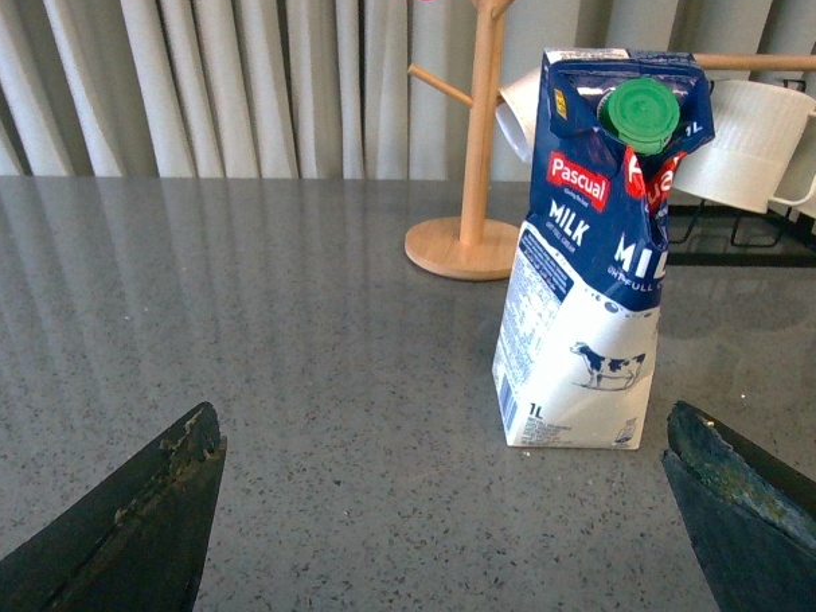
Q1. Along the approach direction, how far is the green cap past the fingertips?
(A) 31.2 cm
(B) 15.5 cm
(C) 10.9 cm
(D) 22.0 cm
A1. B

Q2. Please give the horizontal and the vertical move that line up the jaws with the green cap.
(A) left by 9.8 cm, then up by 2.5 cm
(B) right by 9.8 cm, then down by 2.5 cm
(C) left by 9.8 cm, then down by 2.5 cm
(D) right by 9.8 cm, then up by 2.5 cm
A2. D

